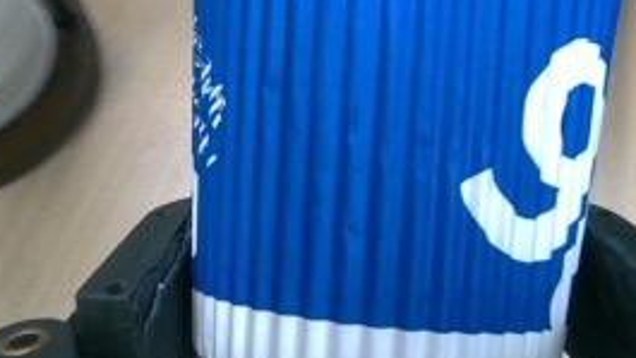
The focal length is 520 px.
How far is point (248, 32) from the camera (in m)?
0.06
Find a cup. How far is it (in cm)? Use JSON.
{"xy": [387, 130], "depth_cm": 5.9}
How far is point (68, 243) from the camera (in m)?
0.17
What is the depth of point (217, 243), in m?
0.07
